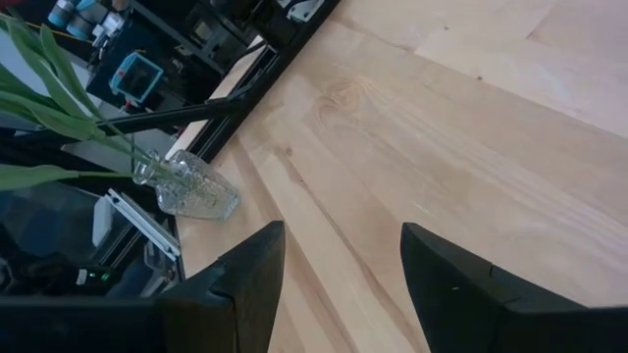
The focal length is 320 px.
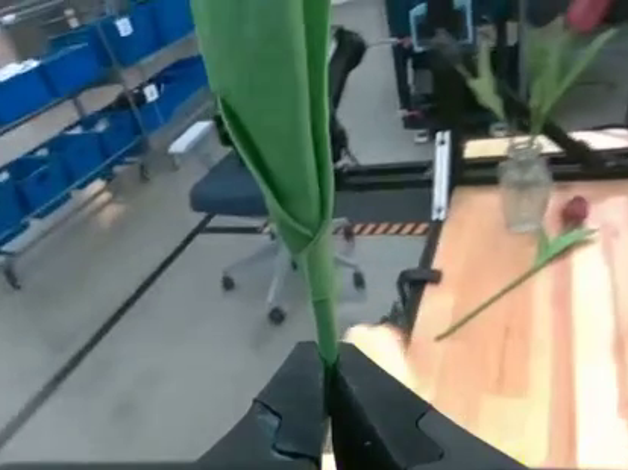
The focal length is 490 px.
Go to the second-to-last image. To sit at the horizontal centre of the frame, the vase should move right.
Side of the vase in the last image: right.
